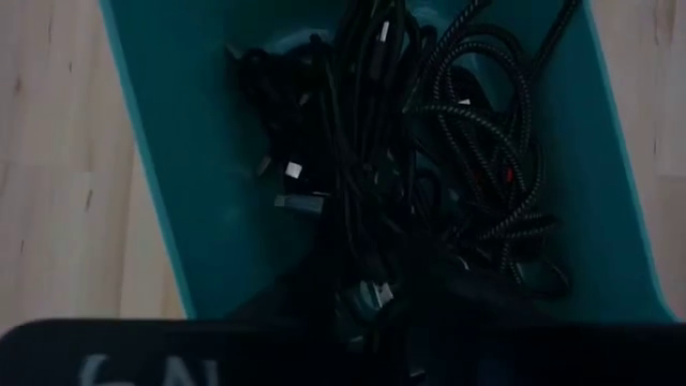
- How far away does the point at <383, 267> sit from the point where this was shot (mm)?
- 161 mm
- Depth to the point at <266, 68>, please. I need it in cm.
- 18 cm
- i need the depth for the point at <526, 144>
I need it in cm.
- 17 cm
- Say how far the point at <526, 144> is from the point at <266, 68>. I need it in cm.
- 14 cm
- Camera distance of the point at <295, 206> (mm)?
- 183 mm
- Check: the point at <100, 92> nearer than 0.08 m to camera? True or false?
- false
